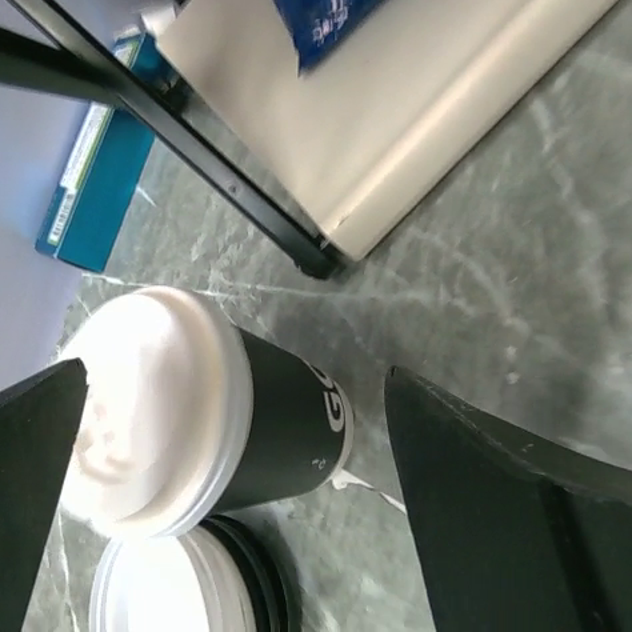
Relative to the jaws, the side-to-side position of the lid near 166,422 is 22 mm to the left.
